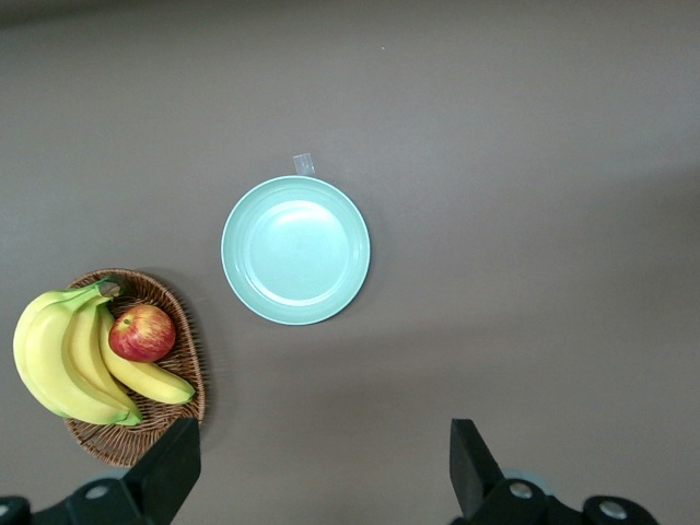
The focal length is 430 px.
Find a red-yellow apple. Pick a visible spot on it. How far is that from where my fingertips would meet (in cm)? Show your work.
Where the fingertips would meet: at (326, 427), depth ≈ 16.4 cm
Red-yellow apple: at (142, 336), depth ≈ 52.7 cm
Ahead = object depth - fingertip depth = 52.7 - 16.4 = 36.3 cm
Right of the fingertips ≈ -25.3 cm
Down from the fingertips ≈ 2.4 cm
Total distance = sqrt(ahead^2 + right^2 + down^2) = sqrt(36.3^2 + (-25.3)^2 + 2.4^2) = 44.3 cm
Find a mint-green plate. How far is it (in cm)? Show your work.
Pixel: (295, 241)
Edge pixels: (221, 250), (369, 250)
Span in the image = 369 - 221 = 148 px
Real span ≈ 19.8 cm
Depth = focal length * real span / span in the image = 430 * 19.8 / 148 = 57.5 cm
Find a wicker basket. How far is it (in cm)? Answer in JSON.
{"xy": [120, 445], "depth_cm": 60.2}
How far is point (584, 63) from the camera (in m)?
0.554
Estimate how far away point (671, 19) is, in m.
0.546
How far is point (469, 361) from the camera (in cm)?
58.6
